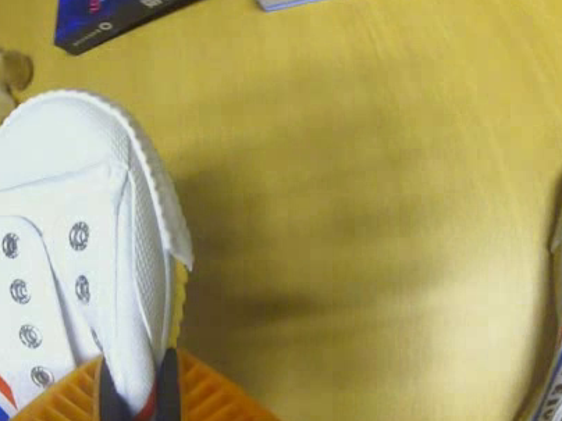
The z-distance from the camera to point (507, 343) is 288 mm.
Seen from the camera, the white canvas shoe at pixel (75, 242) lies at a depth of 129 mm.
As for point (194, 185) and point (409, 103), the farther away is point (194, 185).
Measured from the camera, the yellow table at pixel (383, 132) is 343 mm away.
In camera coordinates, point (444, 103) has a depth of 329 mm.
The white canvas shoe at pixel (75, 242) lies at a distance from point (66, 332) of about 34 mm.
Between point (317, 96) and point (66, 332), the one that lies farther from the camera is point (317, 96).
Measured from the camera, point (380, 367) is 315 mm away.
